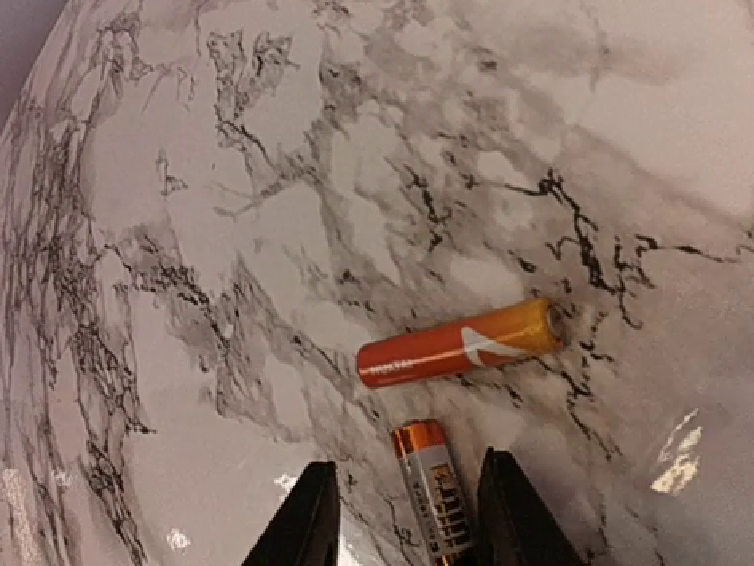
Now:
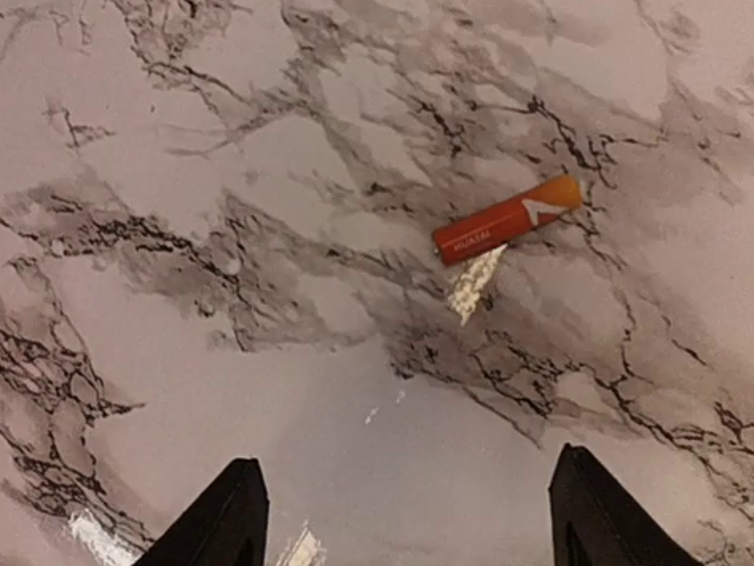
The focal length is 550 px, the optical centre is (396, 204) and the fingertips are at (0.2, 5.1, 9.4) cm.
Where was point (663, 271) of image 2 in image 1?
[681, 479]
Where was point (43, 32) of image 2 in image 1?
[170, 87]
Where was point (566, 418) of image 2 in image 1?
out of view
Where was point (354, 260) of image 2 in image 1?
[311, 353]
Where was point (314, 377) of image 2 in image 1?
[257, 459]
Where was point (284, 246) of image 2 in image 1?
[264, 322]
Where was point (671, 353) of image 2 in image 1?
out of view
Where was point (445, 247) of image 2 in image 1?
[363, 368]
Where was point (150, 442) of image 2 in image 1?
[153, 464]
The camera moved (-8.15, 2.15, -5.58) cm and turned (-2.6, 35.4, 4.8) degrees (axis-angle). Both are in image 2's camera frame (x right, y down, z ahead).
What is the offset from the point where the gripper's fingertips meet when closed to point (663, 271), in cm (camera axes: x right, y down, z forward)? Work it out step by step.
In image 1: (681, 479)
Lens distortion: large, but it mostly cancels out here
Without the rotation = (681, 479) rotated by (2.6, -35.4, -4.8) degrees = (335, 412)
Parallax in x = 335 - 663 = -328 px
Pixels from centre = 335 - 396 = -61 px
Depth = (focal length * move right - pixels from centre * move ahead) / parallax = (550 * (-8.15) - (-61) * (-5.58)) / (-328) = (-4482.5 - 340.38) / (-328) = -4822.88 / (-328) = 14.7 cm
Right of the camera ~ 7.8 cm
Down from the camera ~ 1.9 cm
Offset = (right, down, depth) - fingertips = (7.8, 1.9, 14.7) - (0.2, 5.1, 9.4) = (7.6, -3.2, 5.3) cm
Would closing now pinch that exact spot? no
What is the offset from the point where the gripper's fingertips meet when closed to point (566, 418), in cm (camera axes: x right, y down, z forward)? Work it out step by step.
In image 1: out of view, so can't triangulate
Estimated depth ~ 14.2 cm
Right of the camera ~ 4.8 cm
Down from the camera ~ 6.0 cm
Offset = (right, down, depth) - fingertips = (4.8, 6.0, 14.2) - (0.2, 5.1, 9.4) = (4.6, 0.9, 4.8) cm
Would closing now pinch that exact spot? no
